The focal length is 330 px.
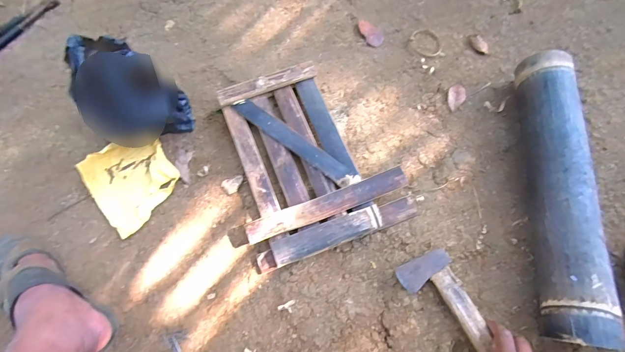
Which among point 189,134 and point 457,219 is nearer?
point 457,219

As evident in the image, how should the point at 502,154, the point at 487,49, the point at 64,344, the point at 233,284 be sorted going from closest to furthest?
the point at 64,344, the point at 233,284, the point at 502,154, the point at 487,49

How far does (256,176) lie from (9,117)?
571 mm

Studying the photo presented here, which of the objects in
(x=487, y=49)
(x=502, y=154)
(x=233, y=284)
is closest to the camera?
(x=233, y=284)

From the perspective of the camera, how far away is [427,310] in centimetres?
54.5

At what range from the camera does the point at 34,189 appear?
2.121 feet

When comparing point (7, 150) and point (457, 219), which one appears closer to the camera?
point (457, 219)

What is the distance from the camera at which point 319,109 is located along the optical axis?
0.64 metres

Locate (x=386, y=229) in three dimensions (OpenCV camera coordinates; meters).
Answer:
(0.132, 0.095, 0.591)

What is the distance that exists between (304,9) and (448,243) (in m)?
0.59

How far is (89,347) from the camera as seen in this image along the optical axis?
1.599 feet

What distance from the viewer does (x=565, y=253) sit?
19.02 inches

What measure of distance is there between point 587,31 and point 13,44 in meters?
1.28

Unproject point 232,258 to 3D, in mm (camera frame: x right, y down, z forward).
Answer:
(-140, 145, 585)

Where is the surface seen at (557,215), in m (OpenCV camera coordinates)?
(0.371, 0.060, 0.505)

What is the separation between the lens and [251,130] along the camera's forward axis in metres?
0.64

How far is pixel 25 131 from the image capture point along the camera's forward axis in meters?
0.70

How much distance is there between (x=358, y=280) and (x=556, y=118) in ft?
1.39

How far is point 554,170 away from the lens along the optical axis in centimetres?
52.4

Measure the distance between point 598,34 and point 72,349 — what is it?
111.3 cm

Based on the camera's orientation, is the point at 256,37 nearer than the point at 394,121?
No

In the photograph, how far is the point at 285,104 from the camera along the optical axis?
2.099ft

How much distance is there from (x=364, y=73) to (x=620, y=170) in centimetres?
50.6
